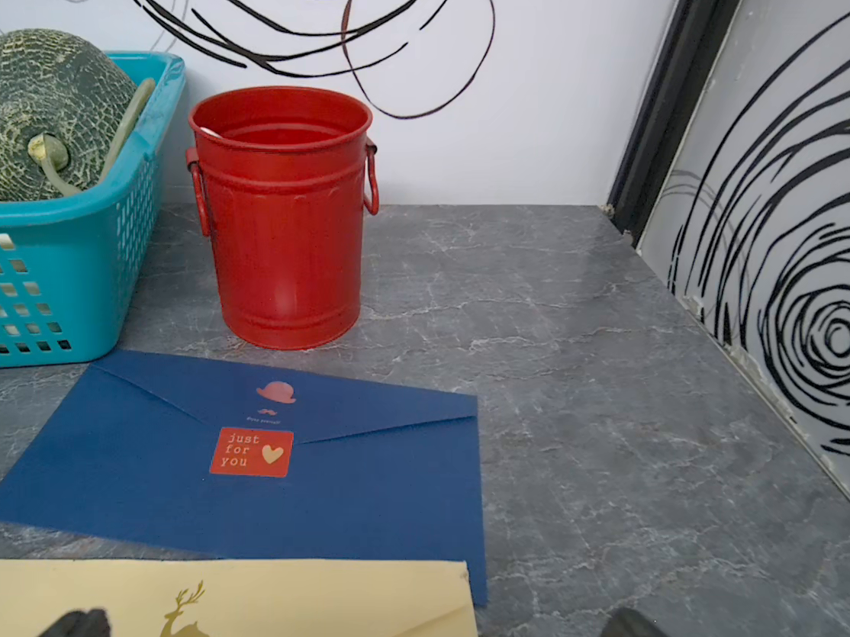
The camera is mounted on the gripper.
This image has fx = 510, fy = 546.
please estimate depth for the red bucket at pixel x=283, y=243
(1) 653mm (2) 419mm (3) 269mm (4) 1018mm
3
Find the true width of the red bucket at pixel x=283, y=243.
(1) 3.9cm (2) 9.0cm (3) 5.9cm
2
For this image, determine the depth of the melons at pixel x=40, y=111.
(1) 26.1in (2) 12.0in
2
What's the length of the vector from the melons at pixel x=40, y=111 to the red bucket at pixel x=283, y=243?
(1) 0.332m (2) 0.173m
2
